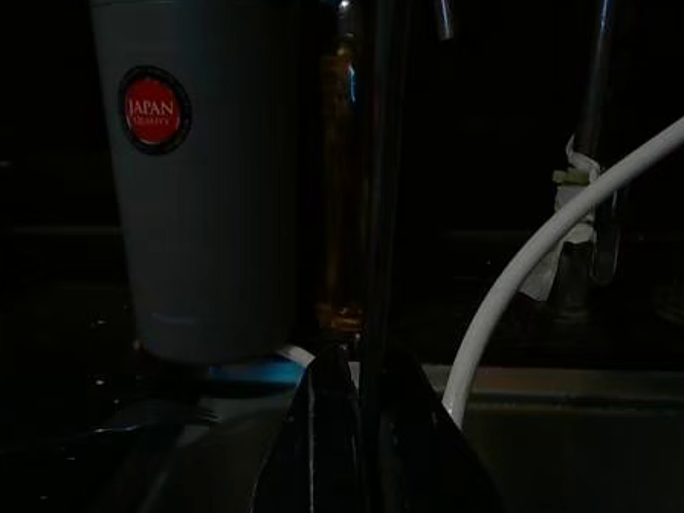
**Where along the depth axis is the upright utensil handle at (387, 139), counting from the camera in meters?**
0.070 metres.

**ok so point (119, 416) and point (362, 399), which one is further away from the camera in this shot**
Point (119, 416).

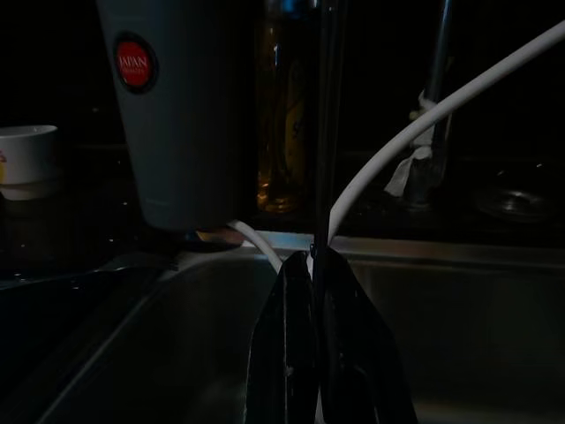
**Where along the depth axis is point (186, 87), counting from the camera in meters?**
0.301 metres.

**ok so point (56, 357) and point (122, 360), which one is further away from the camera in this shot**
Point (122, 360).

